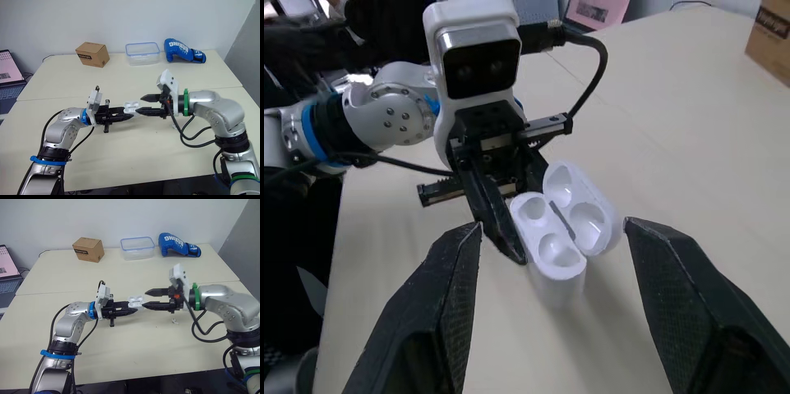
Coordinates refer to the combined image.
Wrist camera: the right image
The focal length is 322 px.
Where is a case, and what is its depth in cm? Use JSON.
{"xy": [564, 227], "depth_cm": 13.2}
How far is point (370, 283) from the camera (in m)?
0.298
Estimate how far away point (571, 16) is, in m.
1.113
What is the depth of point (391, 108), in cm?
25.1
